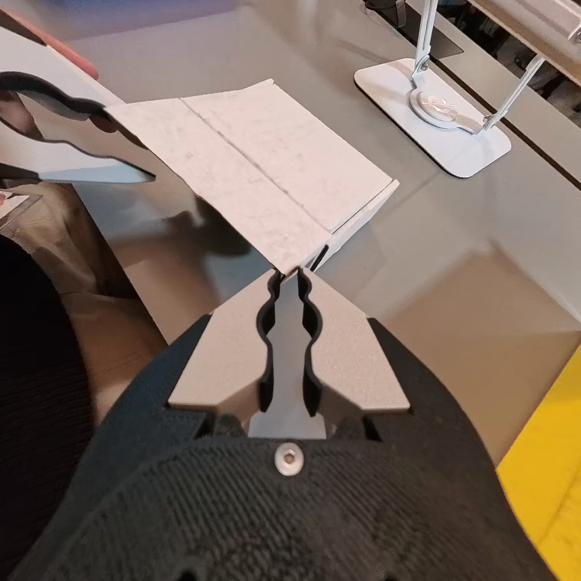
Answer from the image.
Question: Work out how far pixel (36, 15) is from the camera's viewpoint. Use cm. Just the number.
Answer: 27

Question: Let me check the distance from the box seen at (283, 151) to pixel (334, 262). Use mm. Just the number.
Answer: 104

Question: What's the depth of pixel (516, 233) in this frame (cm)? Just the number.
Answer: 30

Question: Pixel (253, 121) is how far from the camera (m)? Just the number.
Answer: 0.19

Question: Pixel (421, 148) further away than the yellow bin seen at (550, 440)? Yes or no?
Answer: Yes.

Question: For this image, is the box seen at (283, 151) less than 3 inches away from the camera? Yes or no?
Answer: No.

